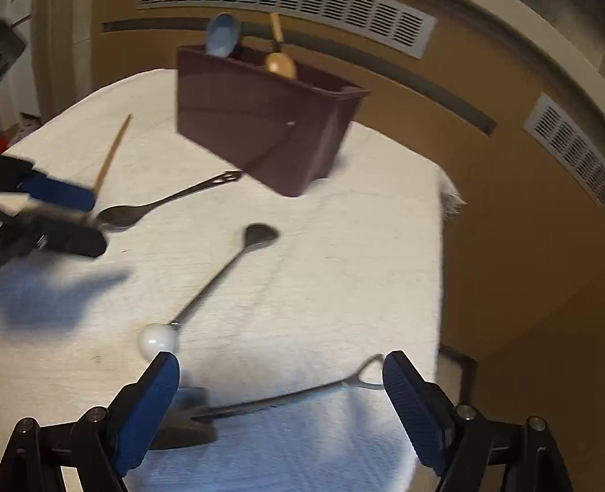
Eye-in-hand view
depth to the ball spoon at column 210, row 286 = 6.9 inches
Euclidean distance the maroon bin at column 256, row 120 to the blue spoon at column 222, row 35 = 5.4 inches
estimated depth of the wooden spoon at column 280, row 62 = 9.1 inches
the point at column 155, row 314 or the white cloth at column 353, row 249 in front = the point at column 155, row 314
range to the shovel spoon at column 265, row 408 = 5.2 inches
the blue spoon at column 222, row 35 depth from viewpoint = 9.5 inches
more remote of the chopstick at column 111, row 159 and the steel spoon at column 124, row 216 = the chopstick
